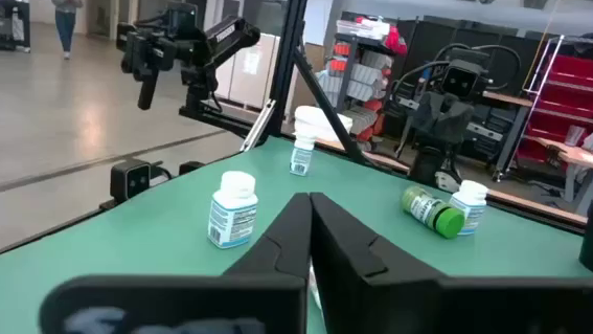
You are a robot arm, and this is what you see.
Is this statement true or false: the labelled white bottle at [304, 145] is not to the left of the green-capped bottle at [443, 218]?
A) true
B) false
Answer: B
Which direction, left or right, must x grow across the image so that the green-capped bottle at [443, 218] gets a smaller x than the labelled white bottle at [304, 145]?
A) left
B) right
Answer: A
